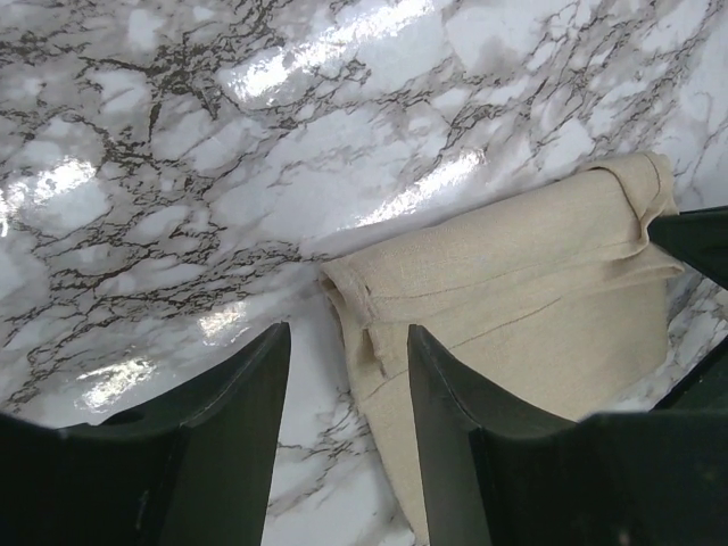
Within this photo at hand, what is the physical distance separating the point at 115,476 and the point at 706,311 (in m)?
0.479

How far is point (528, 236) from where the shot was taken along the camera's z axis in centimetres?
24.4

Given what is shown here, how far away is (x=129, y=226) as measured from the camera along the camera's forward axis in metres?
0.178

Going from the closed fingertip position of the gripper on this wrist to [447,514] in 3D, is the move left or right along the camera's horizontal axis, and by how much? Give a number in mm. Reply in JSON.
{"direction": "right", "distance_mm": 21}

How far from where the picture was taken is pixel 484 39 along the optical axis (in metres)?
0.231

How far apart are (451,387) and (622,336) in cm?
29.6

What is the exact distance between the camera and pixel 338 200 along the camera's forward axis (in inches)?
8.49

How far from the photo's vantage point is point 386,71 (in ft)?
0.693

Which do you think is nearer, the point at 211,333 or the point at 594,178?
the point at 211,333

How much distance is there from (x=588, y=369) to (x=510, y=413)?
0.920 feet

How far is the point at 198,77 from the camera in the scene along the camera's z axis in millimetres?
177

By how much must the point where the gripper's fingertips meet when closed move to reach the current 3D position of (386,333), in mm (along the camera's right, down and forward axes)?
(16, 9, 76)

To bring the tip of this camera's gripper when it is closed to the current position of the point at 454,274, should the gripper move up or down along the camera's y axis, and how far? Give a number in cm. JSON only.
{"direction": "up", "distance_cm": 2.1}

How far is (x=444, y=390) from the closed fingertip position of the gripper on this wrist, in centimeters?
6.4

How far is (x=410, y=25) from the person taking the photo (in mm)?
211

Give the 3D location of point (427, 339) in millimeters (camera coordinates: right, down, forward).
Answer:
(17, 17, 126)

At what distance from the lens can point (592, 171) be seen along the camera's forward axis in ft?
0.915

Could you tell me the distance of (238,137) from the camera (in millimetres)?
189

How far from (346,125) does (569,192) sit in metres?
0.141

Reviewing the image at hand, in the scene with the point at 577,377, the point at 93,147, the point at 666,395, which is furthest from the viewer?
the point at 666,395

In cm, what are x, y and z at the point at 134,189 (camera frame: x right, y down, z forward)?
(-9.3, -3.5, 17.6)

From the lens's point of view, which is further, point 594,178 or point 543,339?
point 543,339

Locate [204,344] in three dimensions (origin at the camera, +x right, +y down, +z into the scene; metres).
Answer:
(-0.074, 0.030, 0.202)

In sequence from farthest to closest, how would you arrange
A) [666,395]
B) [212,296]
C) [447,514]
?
[666,395] > [212,296] > [447,514]

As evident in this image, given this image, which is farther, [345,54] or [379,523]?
[379,523]

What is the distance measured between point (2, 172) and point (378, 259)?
15.0cm

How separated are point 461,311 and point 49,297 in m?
0.191
